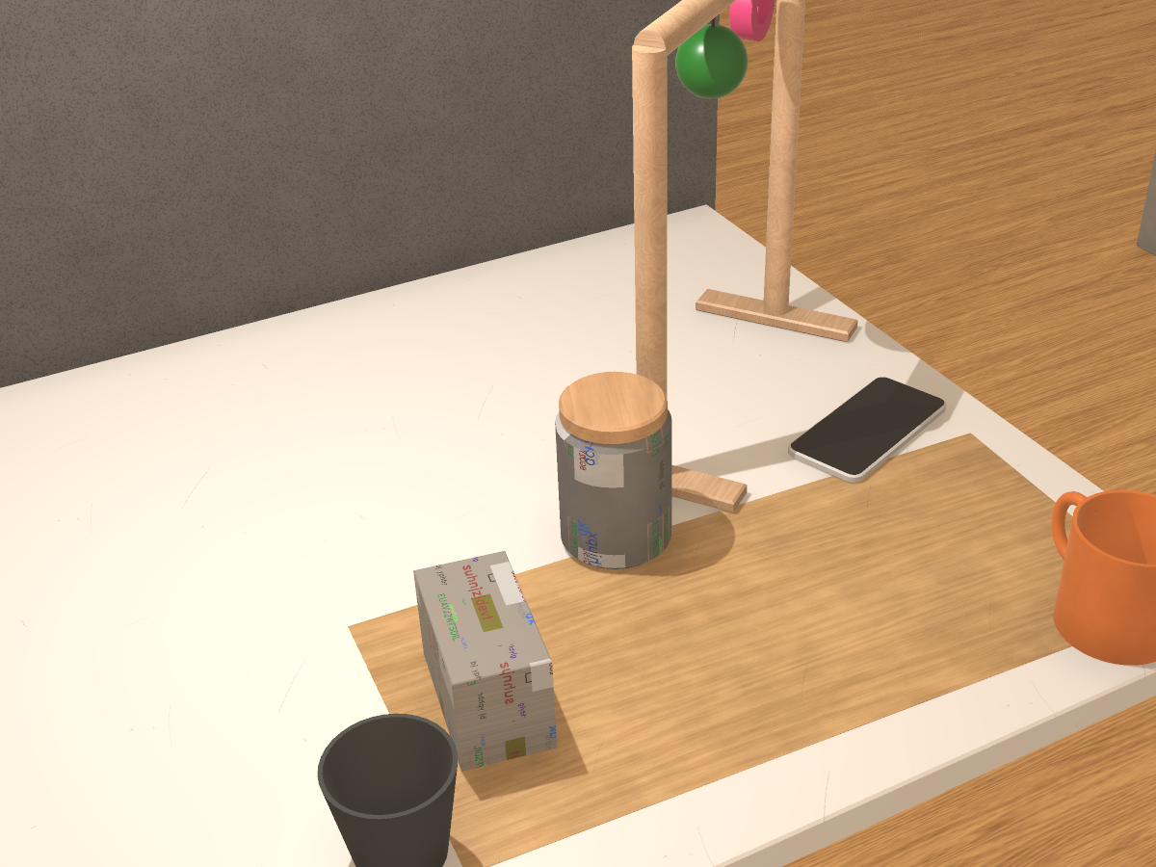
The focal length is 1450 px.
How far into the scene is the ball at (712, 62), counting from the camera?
111.0 cm
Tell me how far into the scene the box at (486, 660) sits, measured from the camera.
94.3 cm
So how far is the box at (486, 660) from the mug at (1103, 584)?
43.0 cm
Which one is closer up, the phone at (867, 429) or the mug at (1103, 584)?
the mug
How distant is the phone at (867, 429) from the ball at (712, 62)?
35.8 cm
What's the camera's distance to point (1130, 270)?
313.4 cm
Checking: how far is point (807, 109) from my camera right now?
393.9 cm
